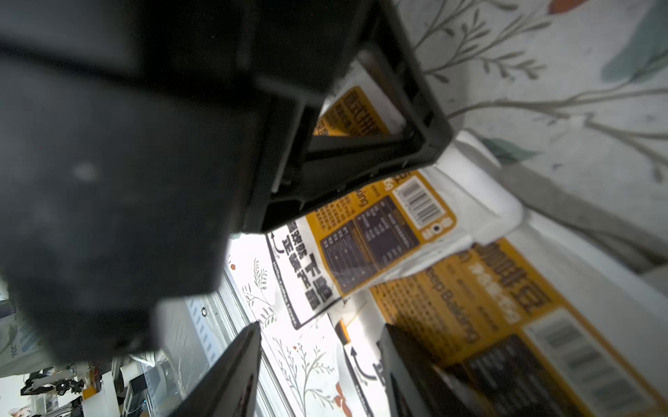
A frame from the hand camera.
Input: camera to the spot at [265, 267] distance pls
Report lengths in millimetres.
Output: 186 mm
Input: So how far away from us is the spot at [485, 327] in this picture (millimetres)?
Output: 81 mm
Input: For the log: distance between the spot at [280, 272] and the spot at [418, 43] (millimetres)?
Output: 149 mm
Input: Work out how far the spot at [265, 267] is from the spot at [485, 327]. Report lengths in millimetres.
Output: 147 mm
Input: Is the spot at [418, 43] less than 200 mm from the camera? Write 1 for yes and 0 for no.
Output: 1
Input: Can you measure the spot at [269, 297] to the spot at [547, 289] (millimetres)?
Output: 166 mm
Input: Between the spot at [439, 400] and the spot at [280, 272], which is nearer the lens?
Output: The spot at [439, 400]
